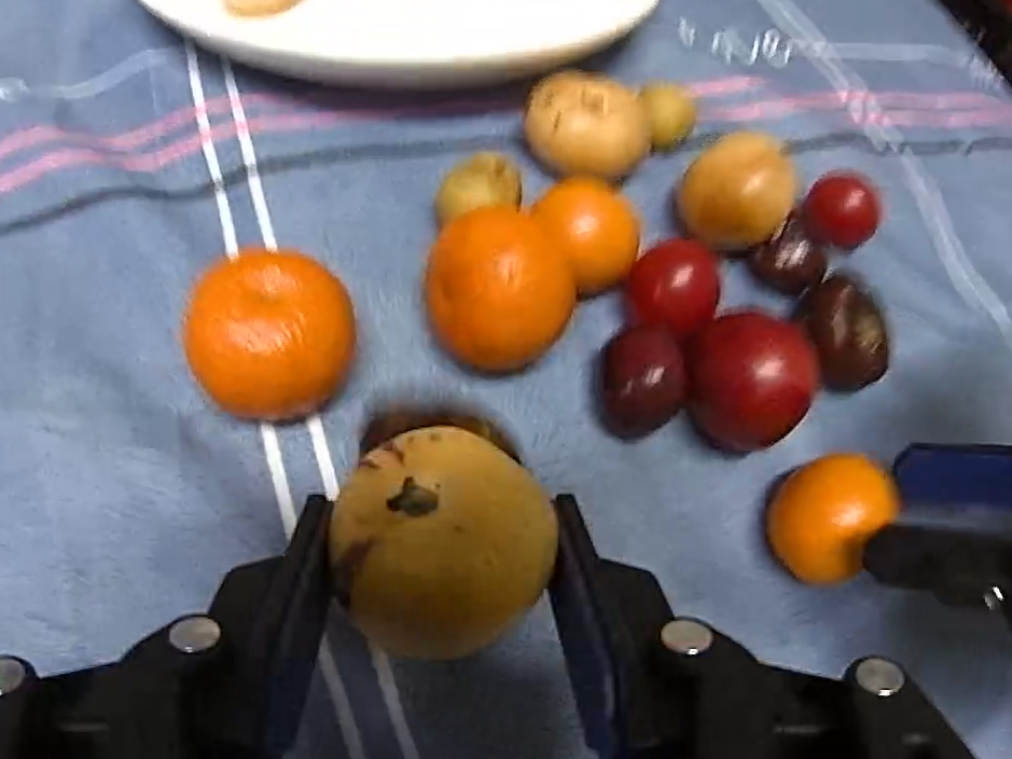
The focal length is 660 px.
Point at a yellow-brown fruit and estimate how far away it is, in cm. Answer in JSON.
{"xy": [444, 553], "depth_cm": 9.8}
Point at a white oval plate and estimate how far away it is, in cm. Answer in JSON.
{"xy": [396, 63], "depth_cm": 20.3}
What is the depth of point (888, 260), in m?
0.23
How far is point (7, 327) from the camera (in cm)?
17.9
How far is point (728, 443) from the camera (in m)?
0.18
